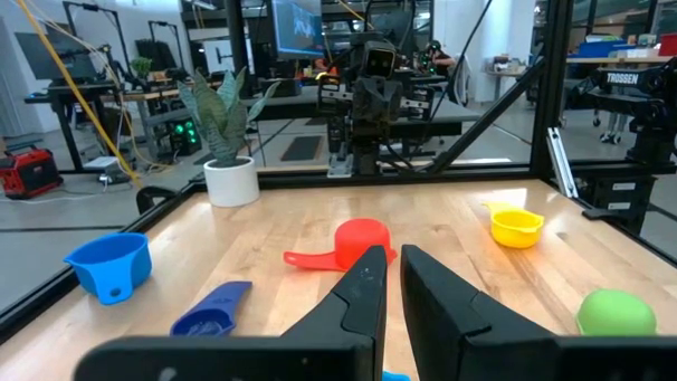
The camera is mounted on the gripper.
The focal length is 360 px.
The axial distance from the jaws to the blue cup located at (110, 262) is 26.2cm.
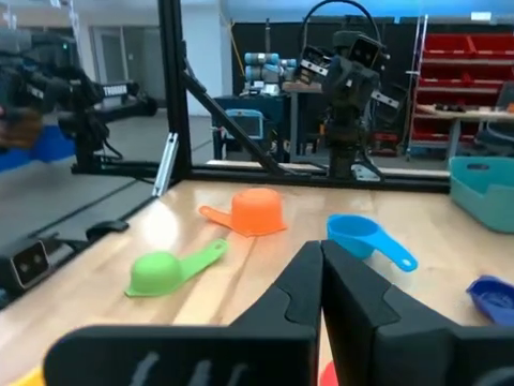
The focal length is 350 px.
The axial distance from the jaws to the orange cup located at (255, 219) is 37.7cm.
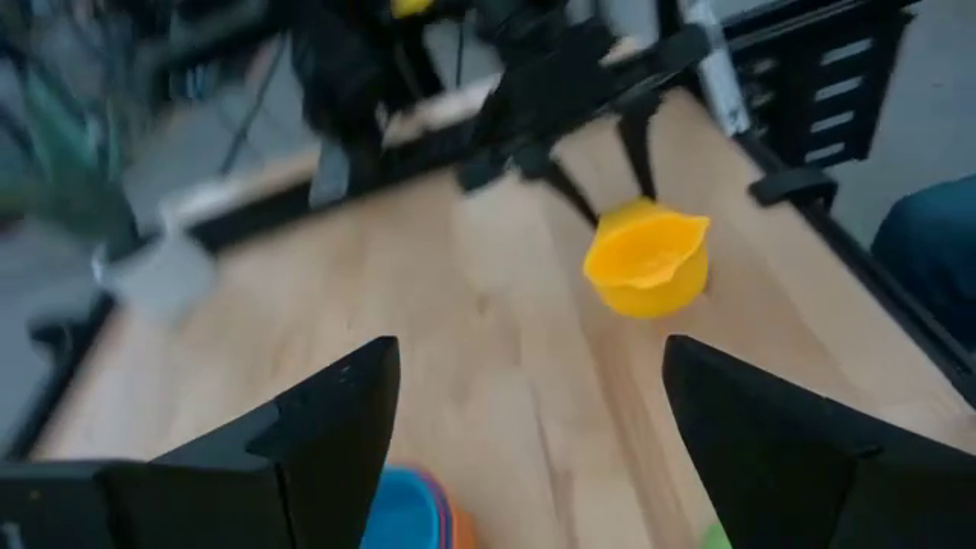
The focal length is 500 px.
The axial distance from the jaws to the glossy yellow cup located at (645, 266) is 18.9cm.
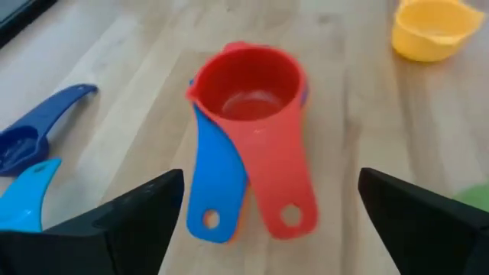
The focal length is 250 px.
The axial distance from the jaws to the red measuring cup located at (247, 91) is 11.7cm.
